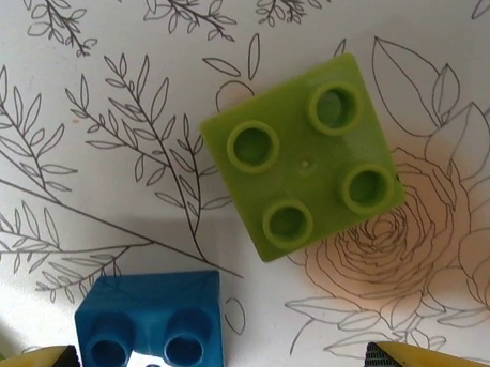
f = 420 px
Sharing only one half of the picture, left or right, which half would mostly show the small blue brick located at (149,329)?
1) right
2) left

2

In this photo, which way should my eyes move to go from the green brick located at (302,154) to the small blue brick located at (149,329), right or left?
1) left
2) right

1

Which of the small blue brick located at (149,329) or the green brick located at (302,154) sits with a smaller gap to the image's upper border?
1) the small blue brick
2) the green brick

2

